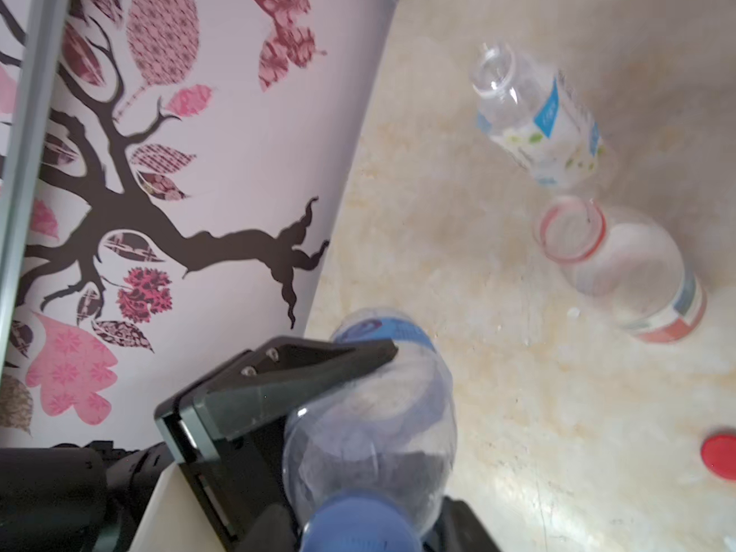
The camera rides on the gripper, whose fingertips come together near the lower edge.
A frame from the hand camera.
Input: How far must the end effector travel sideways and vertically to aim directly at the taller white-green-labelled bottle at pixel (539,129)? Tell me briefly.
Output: Roughly 12.5 centimetres right and 7.2 centimetres up.
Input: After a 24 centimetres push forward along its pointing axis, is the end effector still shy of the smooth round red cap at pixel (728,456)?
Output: no
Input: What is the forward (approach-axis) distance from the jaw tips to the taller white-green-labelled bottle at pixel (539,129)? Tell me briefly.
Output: 23.9 centimetres or so.
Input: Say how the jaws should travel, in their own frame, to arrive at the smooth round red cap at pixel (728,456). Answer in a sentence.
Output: Using the gripper's own axes, the move from the fingertips to the smooth round red cap at pixel (728,456) is 27.5 centimetres right, 13.5 centimetres down and 14.9 centimetres forward.
